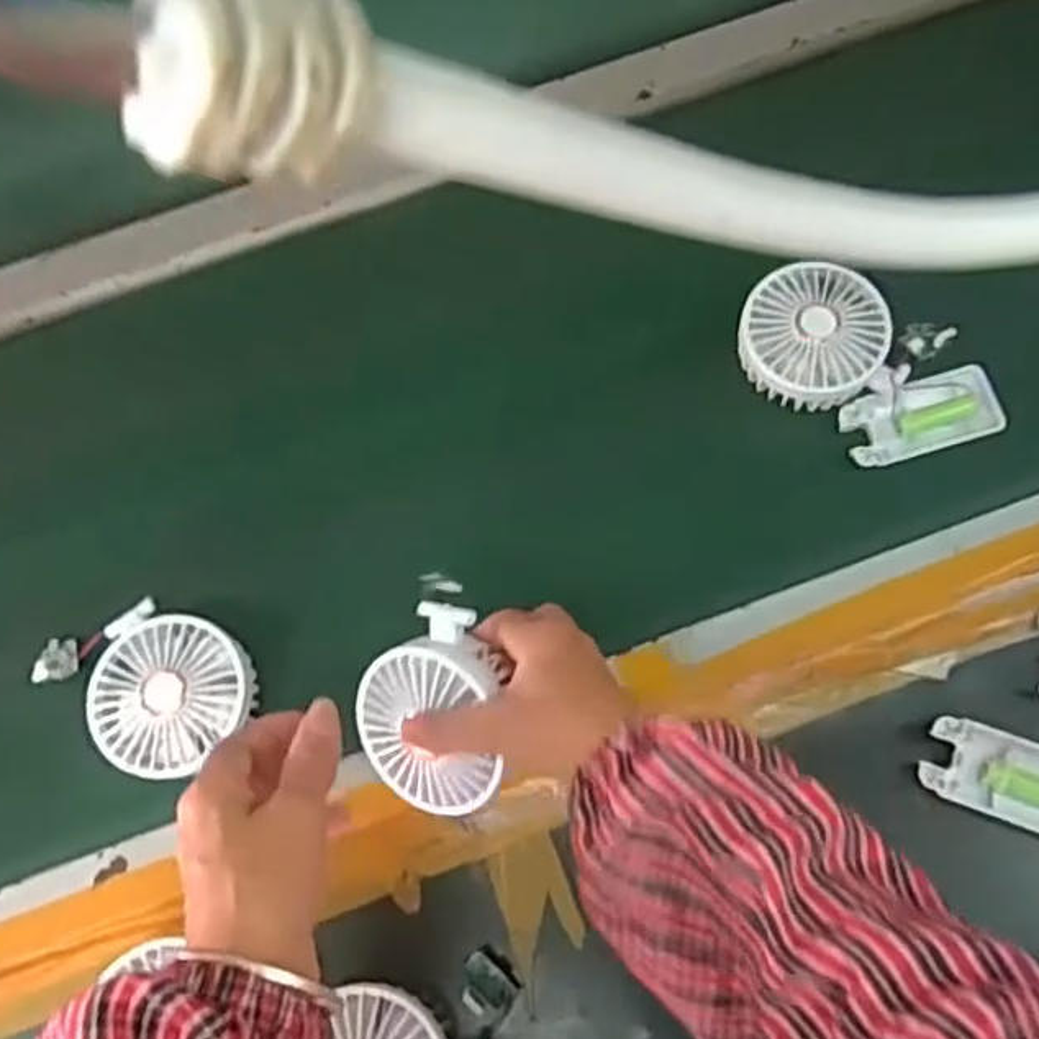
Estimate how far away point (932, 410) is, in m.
0.602
